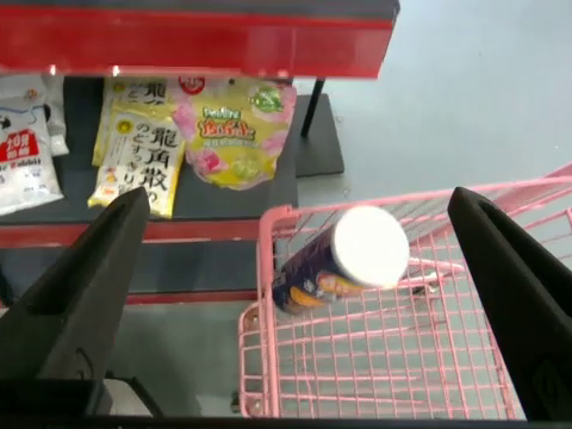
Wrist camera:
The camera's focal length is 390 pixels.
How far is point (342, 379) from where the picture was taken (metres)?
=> roughly 1.020 m
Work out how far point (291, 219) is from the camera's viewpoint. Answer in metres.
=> roughly 0.421 m
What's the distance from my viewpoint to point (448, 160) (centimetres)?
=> roughly 133.7 cm
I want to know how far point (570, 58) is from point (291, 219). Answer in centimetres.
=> roughly 170.8 cm
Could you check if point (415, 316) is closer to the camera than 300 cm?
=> yes
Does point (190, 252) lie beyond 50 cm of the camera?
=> yes
